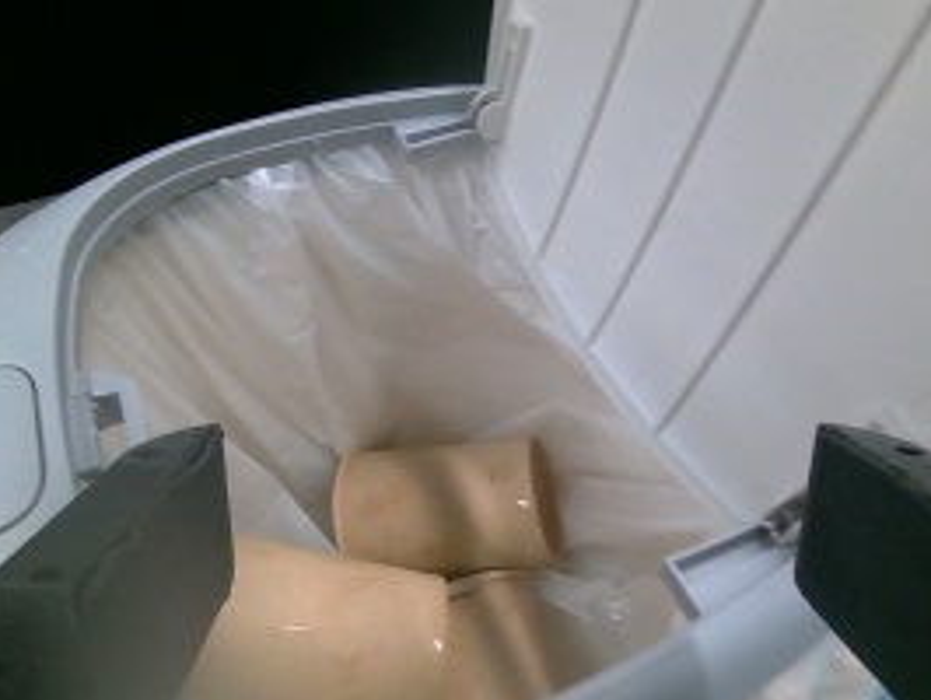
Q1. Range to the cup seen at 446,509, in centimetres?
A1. About 31.1 cm

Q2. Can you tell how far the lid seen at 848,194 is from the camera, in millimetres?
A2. About 131 mm

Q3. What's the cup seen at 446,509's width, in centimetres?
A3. About 5.4 cm

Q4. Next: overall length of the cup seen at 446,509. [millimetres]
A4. About 91 mm

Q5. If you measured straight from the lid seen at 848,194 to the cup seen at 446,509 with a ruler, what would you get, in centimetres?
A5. About 20.7 cm

